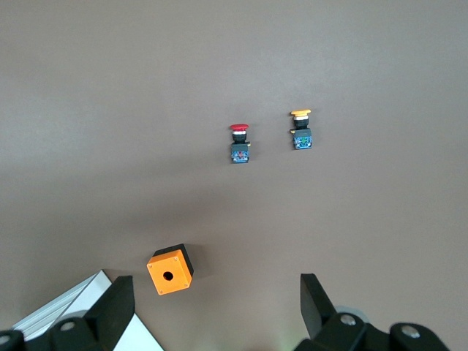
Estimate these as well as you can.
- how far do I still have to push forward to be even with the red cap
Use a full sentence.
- The remaining forward travel before the fingers are even with the red cap is 426 mm.
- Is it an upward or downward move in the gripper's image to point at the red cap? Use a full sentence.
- In my own camera frame, to point at the red cap I have to go up.
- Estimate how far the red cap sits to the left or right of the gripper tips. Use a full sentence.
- The left/right displacement of the red cap relative to the tool tip is 16 mm to the right.
